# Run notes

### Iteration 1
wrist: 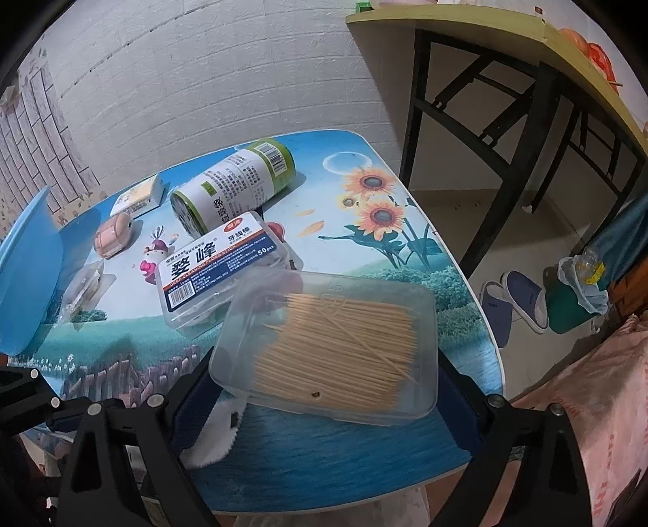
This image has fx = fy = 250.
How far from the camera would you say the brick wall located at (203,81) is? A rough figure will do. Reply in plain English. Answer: The depth of the brick wall located at (203,81) is 446 mm.

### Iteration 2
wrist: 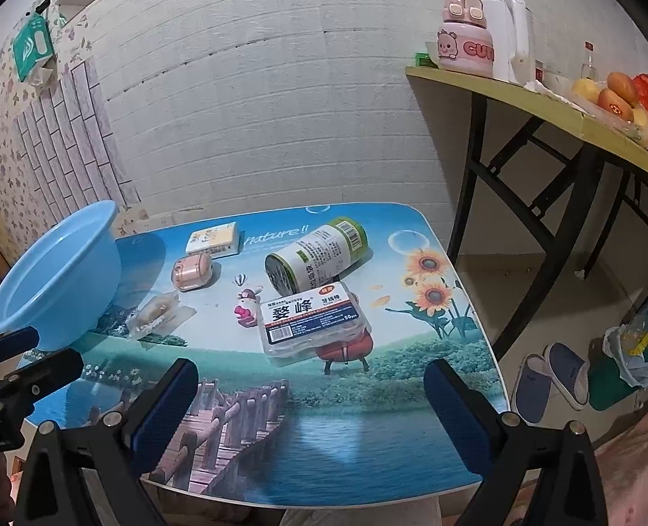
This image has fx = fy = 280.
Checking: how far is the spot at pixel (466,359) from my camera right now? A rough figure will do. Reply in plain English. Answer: In camera coordinates, the spot at pixel (466,359) has a depth of 190 mm.
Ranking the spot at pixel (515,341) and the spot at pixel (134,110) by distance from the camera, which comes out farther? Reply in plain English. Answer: Out of the spot at pixel (515,341) and the spot at pixel (134,110), the one further from the camera is the spot at pixel (515,341).
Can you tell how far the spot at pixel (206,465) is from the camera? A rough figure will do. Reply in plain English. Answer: The distance from the camera to the spot at pixel (206,465) is 138 mm.
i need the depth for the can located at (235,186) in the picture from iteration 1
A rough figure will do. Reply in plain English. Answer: The camera is separated from the can located at (235,186) in the picture from iteration 1 by 154 mm.

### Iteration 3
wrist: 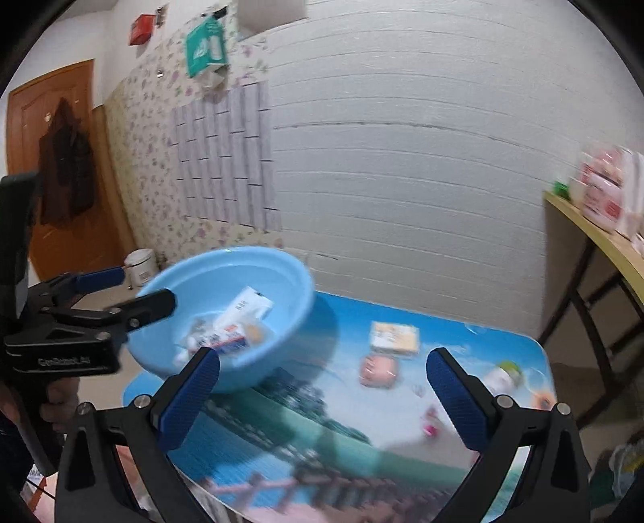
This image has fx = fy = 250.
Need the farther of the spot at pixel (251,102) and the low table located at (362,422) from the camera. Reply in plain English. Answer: Out of the spot at pixel (251,102) and the low table located at (362,422), the one further from the camera is the spot at pixel (251,102).

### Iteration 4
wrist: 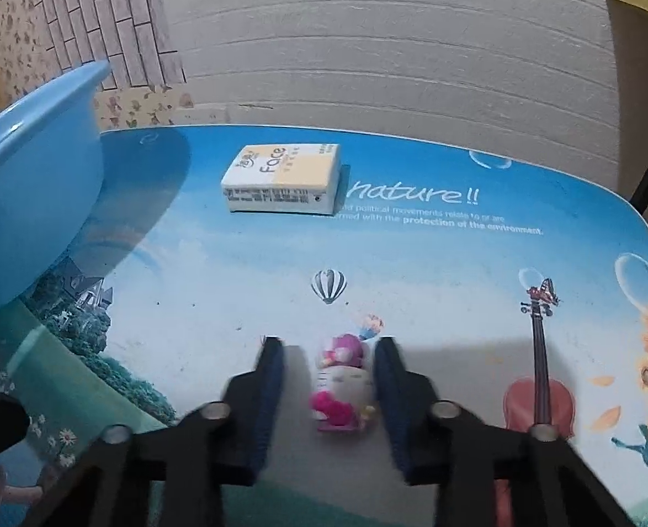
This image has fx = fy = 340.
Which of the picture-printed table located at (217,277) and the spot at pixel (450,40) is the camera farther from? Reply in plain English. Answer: Of the picture-printed table located at (217,277) and the spot at pixel (450,40), the one sitting further away is the spot at pixel (450,40).
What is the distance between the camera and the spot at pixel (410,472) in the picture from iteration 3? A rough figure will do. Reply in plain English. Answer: Judging by eye, the spot at pixel (410,472) in the picture from iteration 3 is 176 mm from the camera.
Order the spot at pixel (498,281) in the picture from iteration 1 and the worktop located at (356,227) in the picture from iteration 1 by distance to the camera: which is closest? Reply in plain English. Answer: In the comparison between the spot at pixel (498,281) in the picture from iteration 1 and the worktop located at (356,227) in the picture from iteration 1, the closer to the camera is the worktop located at (356,227) in the picture from iteration 1.

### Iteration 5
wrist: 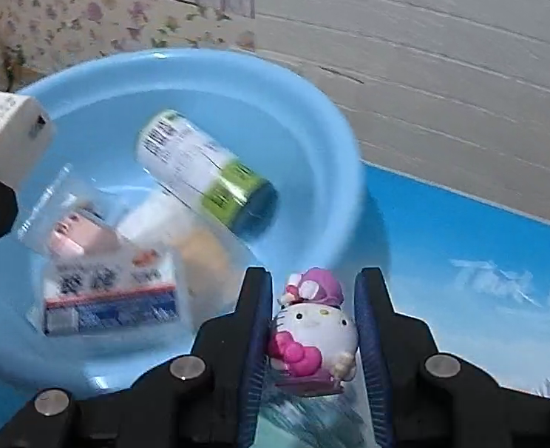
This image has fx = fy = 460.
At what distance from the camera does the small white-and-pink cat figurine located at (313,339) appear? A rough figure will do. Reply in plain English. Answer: The small white-and-pink cat figurine located at (313,339) has a depth from the camera of 107 mm.
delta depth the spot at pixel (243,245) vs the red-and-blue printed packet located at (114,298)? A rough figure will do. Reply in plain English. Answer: Relative to the red-and-blue printed packet located at (114,298), the spot at pixel (243,245) is further back by 89 mm.
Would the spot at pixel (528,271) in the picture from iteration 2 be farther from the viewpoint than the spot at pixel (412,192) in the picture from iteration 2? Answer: Yes
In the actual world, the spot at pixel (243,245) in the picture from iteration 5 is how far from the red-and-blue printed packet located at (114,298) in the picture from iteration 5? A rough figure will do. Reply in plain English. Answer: The Euclidean distance from the spot at pixel (243,245) in the picture from iteration 5 to the red-and-blue printed packet located at (114,298) in the picture from iteration 5 measures 109 mm.
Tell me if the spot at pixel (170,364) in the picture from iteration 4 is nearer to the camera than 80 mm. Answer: No
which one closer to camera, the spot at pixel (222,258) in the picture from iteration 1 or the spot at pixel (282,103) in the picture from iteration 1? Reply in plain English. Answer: Of the spot at pixel (222,258) in the picture from iteration 1 and the spot at pixel (282,103) in the picture from iteration 1, nearest the camera position is the spot at pixel (222,258) in the picture from iteration 1.
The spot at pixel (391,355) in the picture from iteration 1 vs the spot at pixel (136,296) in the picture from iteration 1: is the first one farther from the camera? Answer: No
